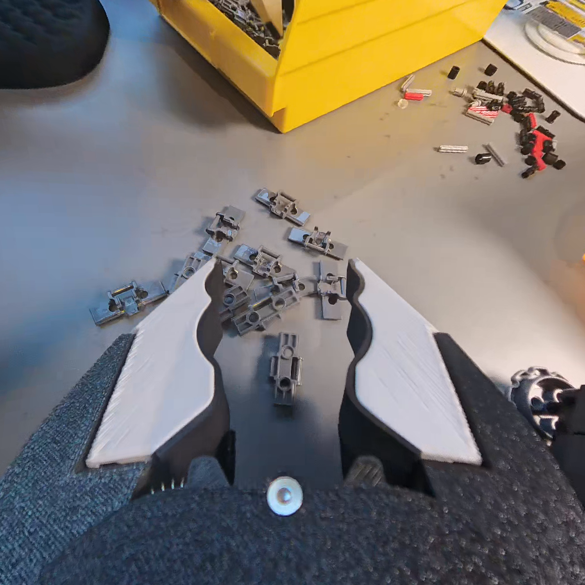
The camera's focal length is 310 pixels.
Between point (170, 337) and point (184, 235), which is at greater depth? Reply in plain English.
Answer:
Of point (170, 337) and point (184, 235), the camera is farther from point (184, 235).
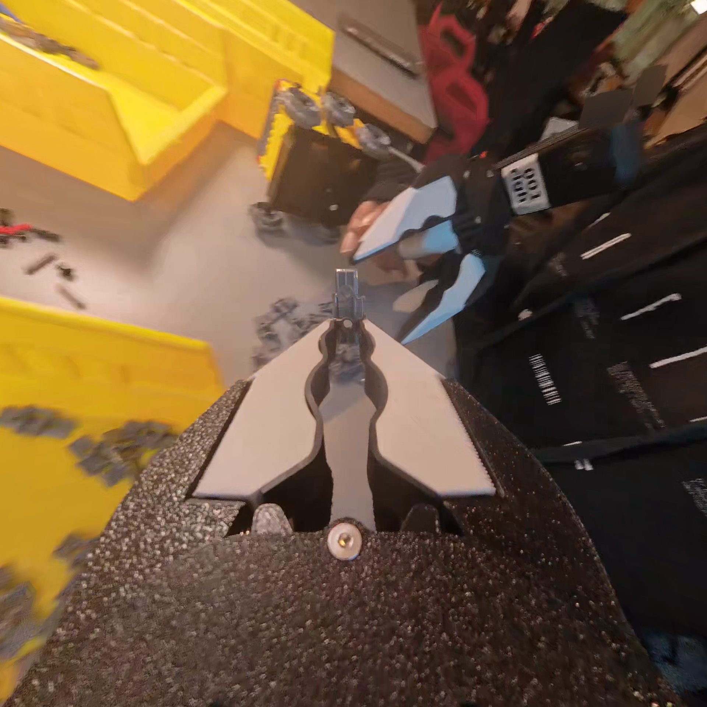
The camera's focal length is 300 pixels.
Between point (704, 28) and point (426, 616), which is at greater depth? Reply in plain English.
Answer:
Of point (704, 28) and point (426, 616), the camera is farther from point (704, 28).
